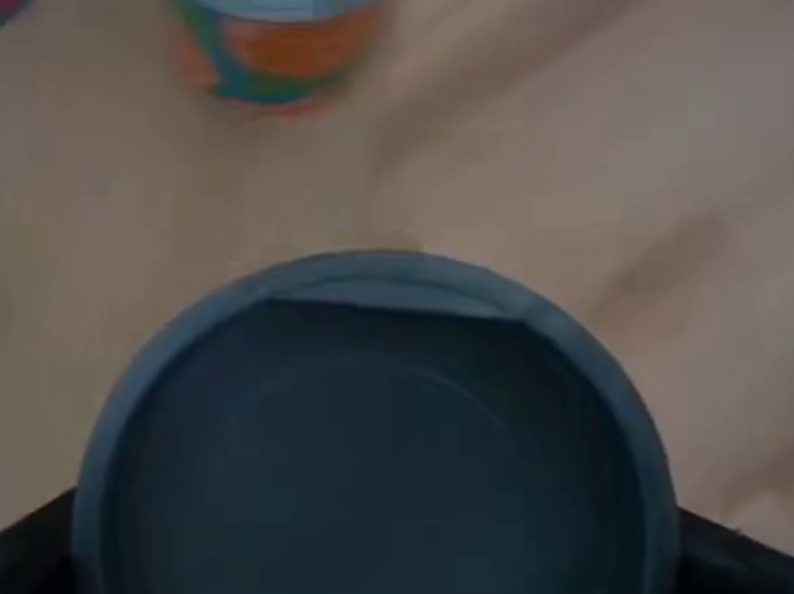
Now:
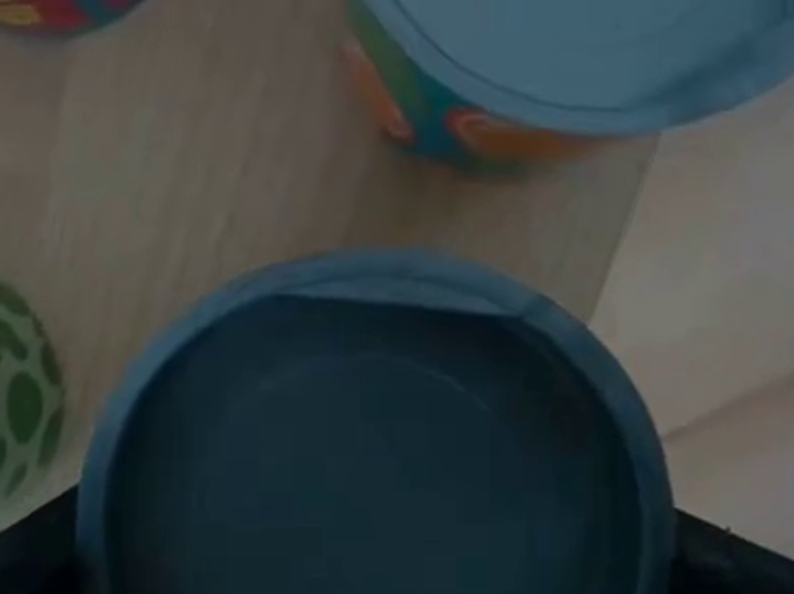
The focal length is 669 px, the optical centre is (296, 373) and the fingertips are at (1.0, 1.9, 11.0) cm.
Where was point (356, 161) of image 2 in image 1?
[187, 119]
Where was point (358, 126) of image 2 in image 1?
[184, 94]
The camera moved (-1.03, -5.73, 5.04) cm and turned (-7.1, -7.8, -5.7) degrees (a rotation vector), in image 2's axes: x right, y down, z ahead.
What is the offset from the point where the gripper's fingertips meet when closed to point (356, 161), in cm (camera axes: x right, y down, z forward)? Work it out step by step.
Same point in image 1: (187, 119)
Lens distortion: small
Without the rotation = (187, 119) rotated by (7.1, 7.8, 5.7) degrees = (306, 17)
Disparity in y = 17 - 161 = -144 px
Pixels from centre = 17 - 373 = -356 px
Depth = (focal length * move down - pixels from centre * move ahead) / disparity = (669 * (-5.73) - (-356) * 5.04) / (-144) = (-3833.37 - (-1794.24)) / (-144) = -2039.13 / (-144) = 14.2 cm
Right of the camera = (x - centre x) * depth / focal length = (356 - 296) * 14.2 / 669 = 1.3 cm
Down from the camera = (y - centre y) * depth / focal length = (161 - 373) * 14.2 / 669 = -4.5 cm
From the fingertips = (right, down, depth) - fingertips = (1.3, -4.5, 14.2) - (1.0, 1.9, 11.0) = (0.3, -6.4, 3.2) cm
Is that point where the fingertips would close? no
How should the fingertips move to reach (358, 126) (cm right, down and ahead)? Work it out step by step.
Same point in image 1: (184, 94)
Lens distortion: small
Without the rotation = (184, 94) rotated by (7.1, 7.8, 5.7) degrees = (306, -11)
Disparity in y = -11 - 126 = -137 px
Pixels from centre = -11 - 373 = -384 px
Depth = (focal length * move down - pixels from centre * move ahead) / disparity = (669 * (-5.73) - (-384) * 5.04) / (-137) = (-3833.37 - (-1935.36)) / (-137) = -1898.01 / (-137) = 13.9 cm
Right of the camera = (x - centre x) * depth / focal length = (358 - 296) * 13.9 / 669 = 1.3 cm
Down from the camera = (y - centre y) * depth / focal length = (126 - 373) * 13.9 / 669 = -5.1 cm
From the fingertips = (right, down, depth) - fingertips = (1.3, -5.1, 13.9) - (1.0, 1.9, 11.0) = (0.3, -7.0, 2.9) cm
Is that point where the fingertips would close? no
